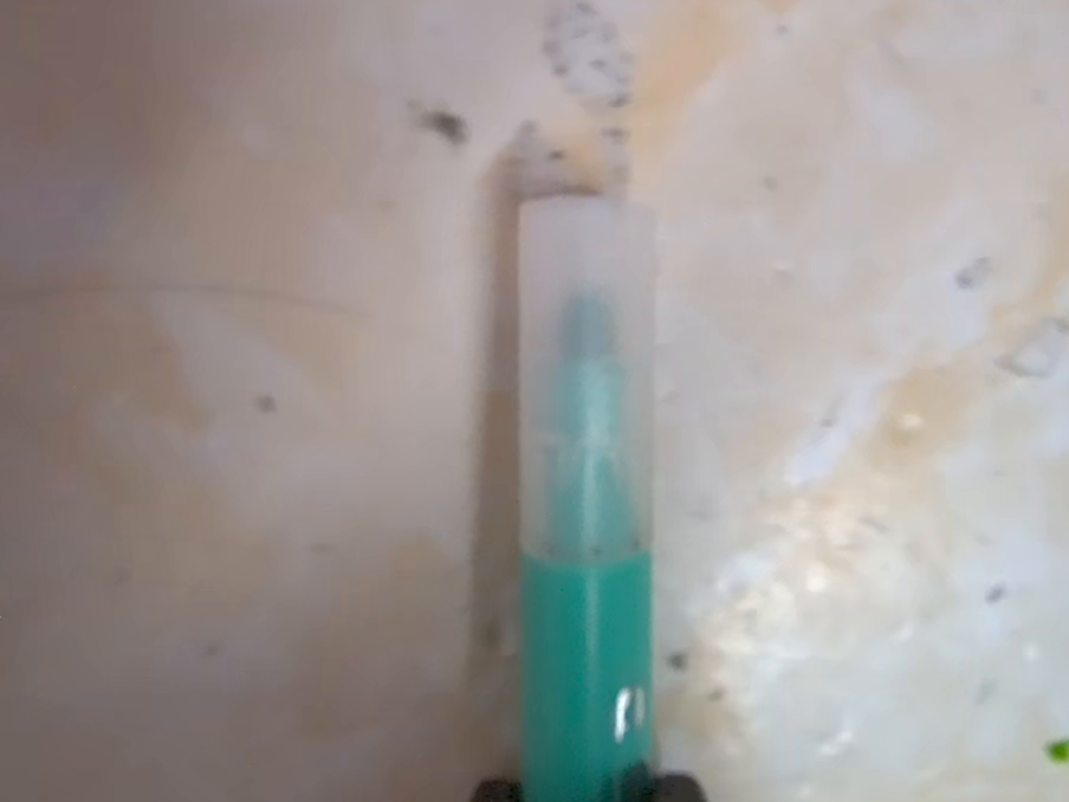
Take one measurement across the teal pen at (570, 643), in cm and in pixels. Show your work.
True size ≈ 1.4 cm
Edges: (523, 643), (650, 643)
Size in pixels = 650 - 523 = 127 px
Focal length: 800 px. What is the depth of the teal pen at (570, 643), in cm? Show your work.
Depth = focal length × true size / size in pixels = 800 × 1.4 / 127 = 8.8 cm
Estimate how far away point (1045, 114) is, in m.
0.100
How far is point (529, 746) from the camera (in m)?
0.087
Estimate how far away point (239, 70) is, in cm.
8.9
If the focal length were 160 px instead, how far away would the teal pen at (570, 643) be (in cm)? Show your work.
Depth = focal length × true size / size in pixels = 160 × 1.4 / 127 = 1.8 cm
